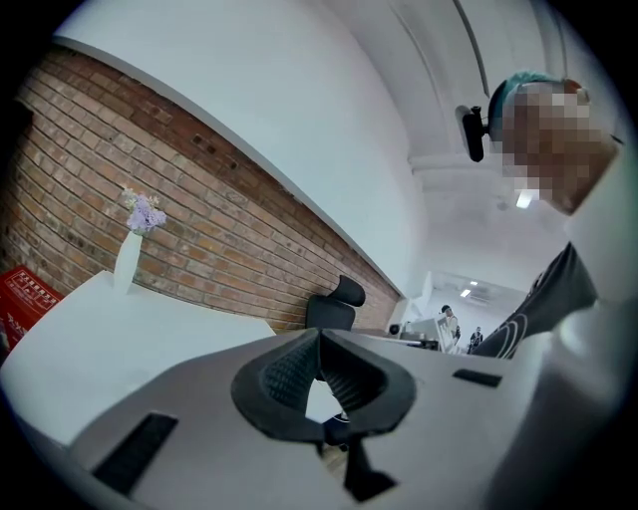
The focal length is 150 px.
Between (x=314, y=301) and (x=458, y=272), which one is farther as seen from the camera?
(x=458, y=272)

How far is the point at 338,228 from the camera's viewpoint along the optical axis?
0.955m

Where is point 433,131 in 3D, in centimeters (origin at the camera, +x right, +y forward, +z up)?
(140.4, 127.7, 151.4)

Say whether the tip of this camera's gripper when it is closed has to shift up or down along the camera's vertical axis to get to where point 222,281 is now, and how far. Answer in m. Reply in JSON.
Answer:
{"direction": "down", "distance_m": 0.077}

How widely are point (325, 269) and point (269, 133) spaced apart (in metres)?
0.896

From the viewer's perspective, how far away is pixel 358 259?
1.391 m

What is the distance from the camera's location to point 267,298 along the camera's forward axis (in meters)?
0.830

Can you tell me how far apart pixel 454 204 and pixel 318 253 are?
2.740m

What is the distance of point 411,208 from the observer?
5.965ft

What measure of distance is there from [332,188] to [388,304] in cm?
216.7

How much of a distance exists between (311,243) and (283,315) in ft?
1.658

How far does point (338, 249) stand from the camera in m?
1.169

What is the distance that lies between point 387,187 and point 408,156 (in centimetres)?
84.4

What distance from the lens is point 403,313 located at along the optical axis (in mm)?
2489

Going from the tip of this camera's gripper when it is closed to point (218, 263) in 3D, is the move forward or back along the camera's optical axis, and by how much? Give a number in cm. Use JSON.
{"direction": "forward", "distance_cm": 51.2}

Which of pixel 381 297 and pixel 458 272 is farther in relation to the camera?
pixel 458 272

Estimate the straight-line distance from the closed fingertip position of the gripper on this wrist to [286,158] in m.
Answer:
0.698

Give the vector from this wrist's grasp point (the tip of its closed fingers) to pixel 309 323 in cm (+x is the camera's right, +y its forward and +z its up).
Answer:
(-6.9, 78.9, -38.2)

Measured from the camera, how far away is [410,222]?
1865 millimetres

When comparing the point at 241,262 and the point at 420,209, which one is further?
the point at 420,209

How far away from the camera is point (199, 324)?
46.8 centimetres

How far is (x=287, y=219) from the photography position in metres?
0.826

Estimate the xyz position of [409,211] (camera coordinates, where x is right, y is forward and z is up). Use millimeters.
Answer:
(1183, 1770, 563)

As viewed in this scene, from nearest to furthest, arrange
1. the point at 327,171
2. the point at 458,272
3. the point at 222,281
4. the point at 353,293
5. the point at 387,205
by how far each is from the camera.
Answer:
the point at 222,281
the point at 327,171
the point at 353,293
the point at 387,205
the point at 458,272

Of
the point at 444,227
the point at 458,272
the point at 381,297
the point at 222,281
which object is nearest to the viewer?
the point at 222,281

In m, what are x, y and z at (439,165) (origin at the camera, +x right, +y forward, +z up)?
(1.454, 1.383, 1.077)

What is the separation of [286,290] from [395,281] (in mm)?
1532
